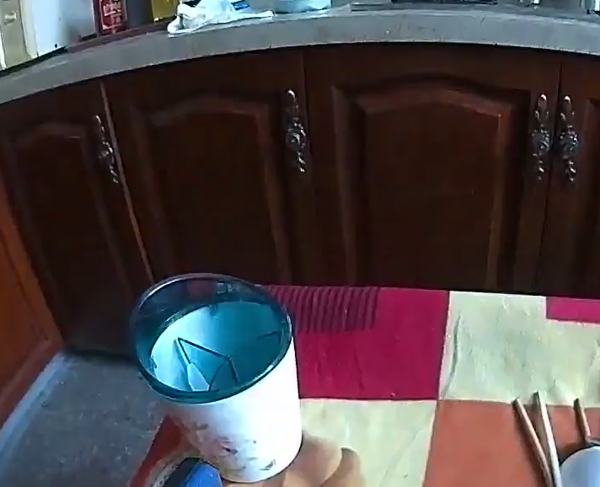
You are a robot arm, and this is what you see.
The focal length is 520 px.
### What's the distance to point 275,49 from the camera position? (in inches) Just the number.
31.8

### What's the distance to point 77,275 from the camera position? (in inches) Just the number.
47.5

### What's the distance to point 312,363 from the camera position? (in inches) Just the number.
19.6

### What's the distance to point 313,382 from the camera position? (in inches) Just the number.
19.1

### What's the distance to point 414,478 from the camera position? (in inches) Just the number.
14.7

